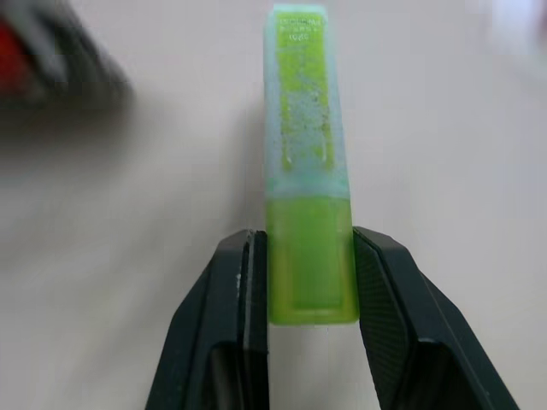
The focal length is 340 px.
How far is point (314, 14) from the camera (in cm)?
11.2
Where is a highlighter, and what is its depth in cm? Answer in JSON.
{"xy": [308, 184], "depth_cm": 9.2}
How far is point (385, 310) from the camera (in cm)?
6.8
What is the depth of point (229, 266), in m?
0.071
